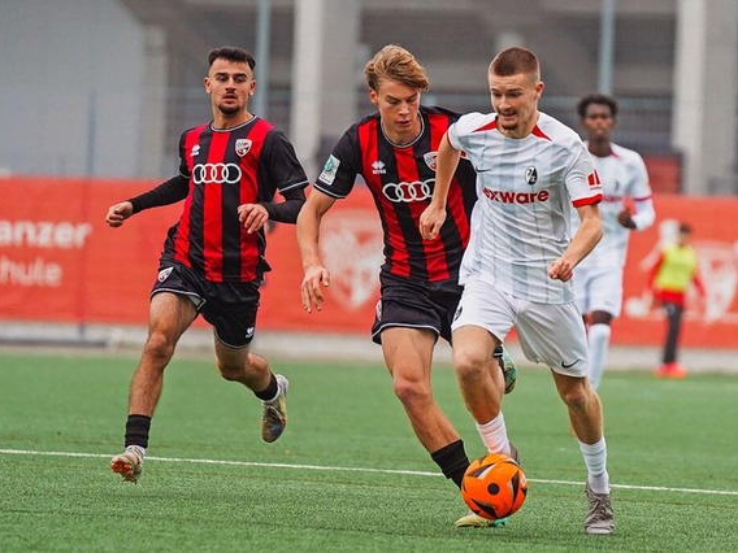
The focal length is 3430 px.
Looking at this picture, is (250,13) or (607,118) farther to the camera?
(250,13)

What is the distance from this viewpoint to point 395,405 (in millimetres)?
30140

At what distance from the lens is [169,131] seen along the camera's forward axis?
48604 mm

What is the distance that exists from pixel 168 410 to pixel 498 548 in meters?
14.2

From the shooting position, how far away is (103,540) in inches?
486

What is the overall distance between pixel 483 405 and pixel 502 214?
0.81 metres

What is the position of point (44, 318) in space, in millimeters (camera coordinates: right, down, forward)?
(-4439, 578, 46922)

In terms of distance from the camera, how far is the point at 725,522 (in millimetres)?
15112

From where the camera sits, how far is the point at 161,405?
27959mm

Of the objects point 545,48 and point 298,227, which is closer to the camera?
point 298,227

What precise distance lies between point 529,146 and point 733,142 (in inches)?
1447

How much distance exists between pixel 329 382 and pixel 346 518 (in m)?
22.1

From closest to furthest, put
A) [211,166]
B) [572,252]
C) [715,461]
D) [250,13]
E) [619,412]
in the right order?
[572,252]
[211,166]
[715,461]
[619,412]
[250,13]

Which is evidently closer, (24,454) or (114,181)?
(24,454)

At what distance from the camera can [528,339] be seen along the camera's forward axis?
14451 mm

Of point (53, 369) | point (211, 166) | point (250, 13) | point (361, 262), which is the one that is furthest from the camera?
point (250, 13)

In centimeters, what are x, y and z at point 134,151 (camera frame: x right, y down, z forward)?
(-335, -179, 4901)

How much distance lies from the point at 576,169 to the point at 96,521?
8.06 ft

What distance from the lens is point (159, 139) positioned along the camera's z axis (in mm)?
48792

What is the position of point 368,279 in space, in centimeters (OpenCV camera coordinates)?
(-1, 4, 4578)

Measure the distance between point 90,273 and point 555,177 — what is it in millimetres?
33095

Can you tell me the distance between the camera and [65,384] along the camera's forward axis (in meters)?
31.9

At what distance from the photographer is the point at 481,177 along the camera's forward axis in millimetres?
14491
